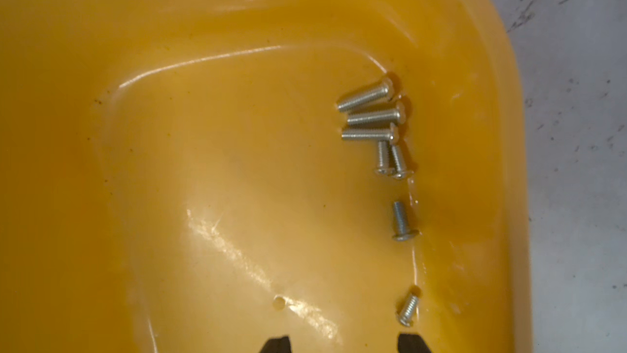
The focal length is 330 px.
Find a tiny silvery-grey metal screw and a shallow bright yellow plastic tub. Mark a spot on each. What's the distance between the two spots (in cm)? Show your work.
Tiny silvery-grey metal screw: at (383, 90), depth ≈ 13.4 cm
Shallow bright yellow plastic tub: at (134, 212), depth ≈ 14.8 cm
Gap across the image ≈ 12.0 cm
Depth gap = 14.8 - 13.4 = 1.4 cm
Straight-line distance = √(gap across the image² + depth gap²) = √(12.0² + 1.4²) = 12.1 cm
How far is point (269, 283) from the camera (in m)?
0.154
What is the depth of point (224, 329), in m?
0.158
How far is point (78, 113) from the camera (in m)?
0.130
